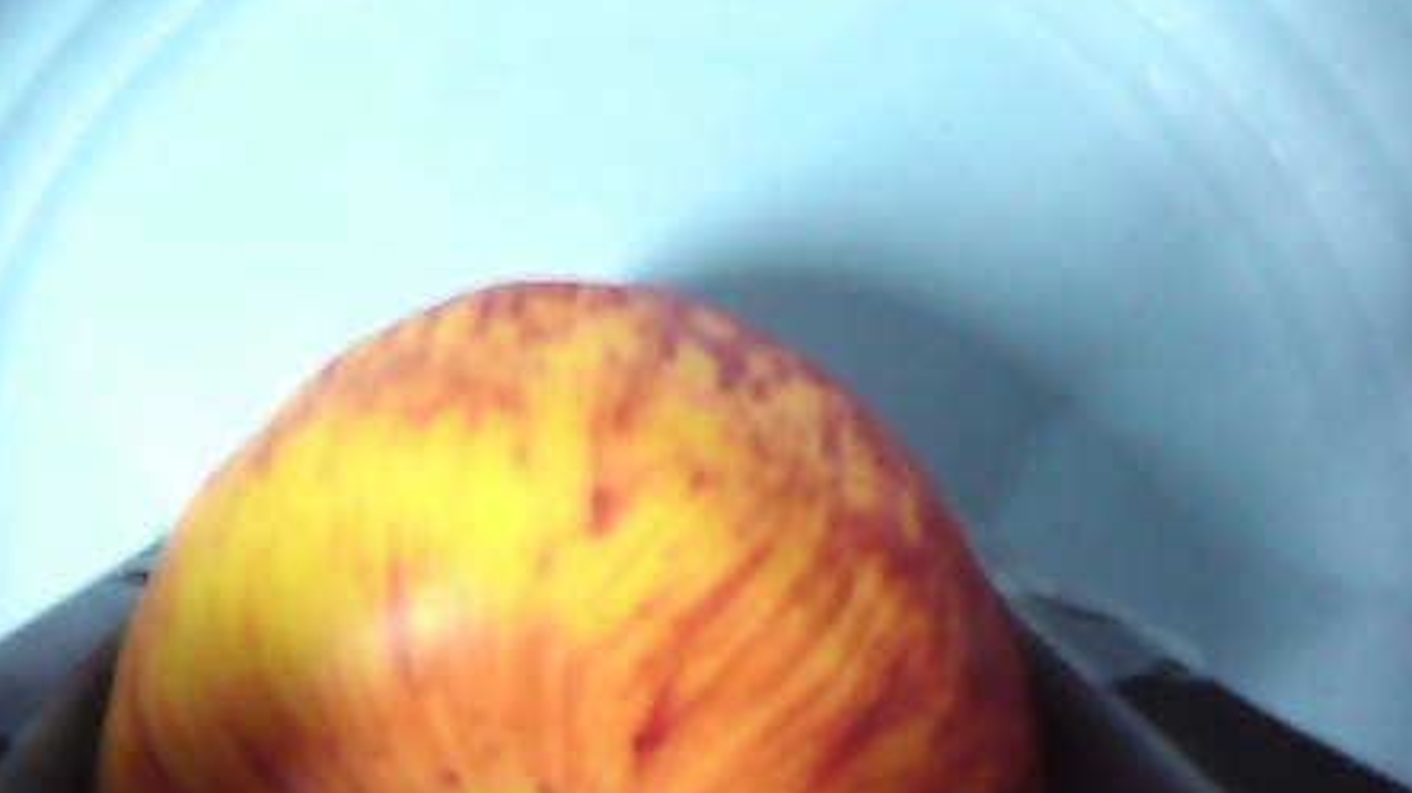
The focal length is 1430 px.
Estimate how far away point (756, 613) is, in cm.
8.1
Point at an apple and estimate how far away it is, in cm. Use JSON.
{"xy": [575, 625], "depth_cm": 8.0}
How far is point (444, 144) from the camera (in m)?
0.161
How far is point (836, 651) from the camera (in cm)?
8.2
